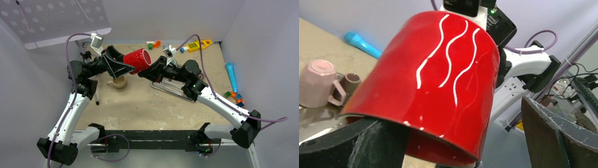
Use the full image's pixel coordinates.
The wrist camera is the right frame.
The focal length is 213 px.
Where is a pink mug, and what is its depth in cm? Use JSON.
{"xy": [315, 84], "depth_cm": 51.4}
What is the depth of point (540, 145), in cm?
10.2
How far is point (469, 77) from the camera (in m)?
0.12
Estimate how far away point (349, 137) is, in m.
0.08
